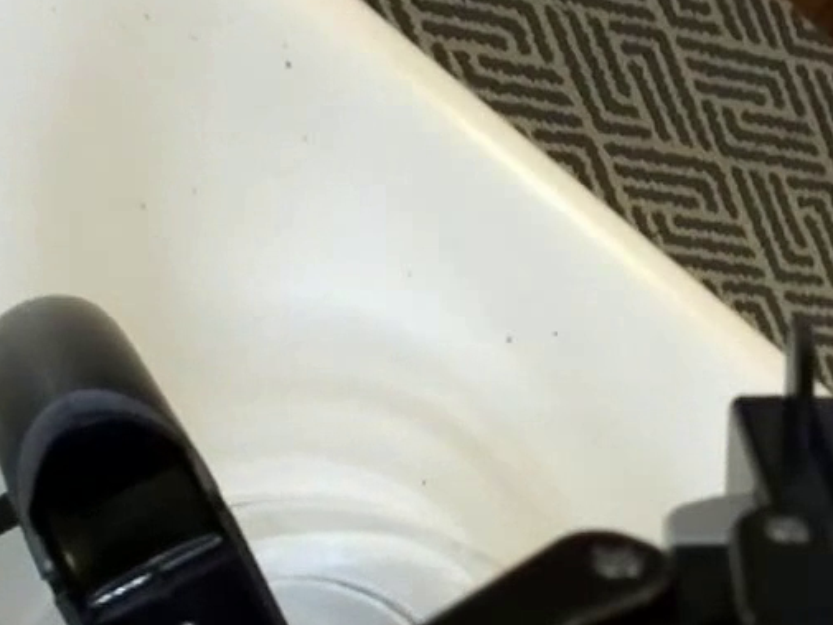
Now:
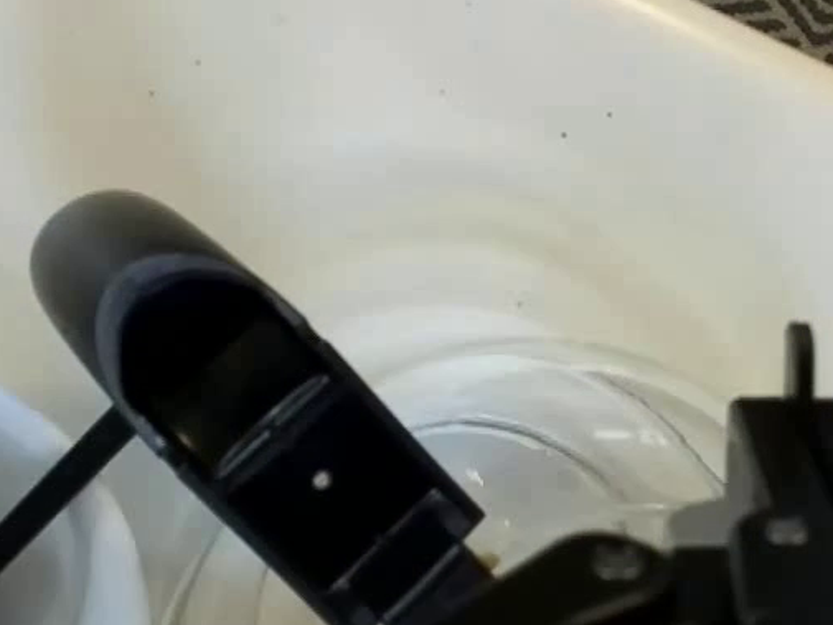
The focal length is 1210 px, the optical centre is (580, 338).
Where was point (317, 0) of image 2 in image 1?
[319, 163]
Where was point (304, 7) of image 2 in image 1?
[305, 166]
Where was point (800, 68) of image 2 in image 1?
[738, 335]
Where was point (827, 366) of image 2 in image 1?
hidden
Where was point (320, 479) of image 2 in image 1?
out of view
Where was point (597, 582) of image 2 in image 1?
on the gripper
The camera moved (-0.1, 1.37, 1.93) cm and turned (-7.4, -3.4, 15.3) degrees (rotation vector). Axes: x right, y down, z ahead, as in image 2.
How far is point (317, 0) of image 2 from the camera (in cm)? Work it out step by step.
In image 1: (319, 163)
Lens distortion: small
Without the rotation = (319, 163) rotated by (7.4, 3.4, -15.3) degrees = (329, 72)
Shift in y = 72 - 0 = 72 px
Pixels from centre = 72 - 338 = -266 px
Depth = (focal length × move down - pixels from centre × move ahead) / shift = (1210 × 1.37 - (-266) × 1.93) / 72 = (1657.7 - (-513.38)) / 72 = 2171.08 / 72 = 30.2 cm
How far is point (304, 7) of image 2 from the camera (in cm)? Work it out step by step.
In image 1: (305, 166)
Lens distortion: small
Without the rotation = (305, 166) rotated by (7.4, 3.4, -15.3) degrees = (317, 79)
Shift in y = 79 - 7 = 72 px
Pixels from centre = 79 - 338 = -259 px
Depth = (focal length × move down - pixels from centre × move ahead) / shift = (1210 × 1.37 - (-259) × 1.93) / 72 = (1657.7 - (-499.87)) / 72 = 2157.57 / 72 = 30.0 cm
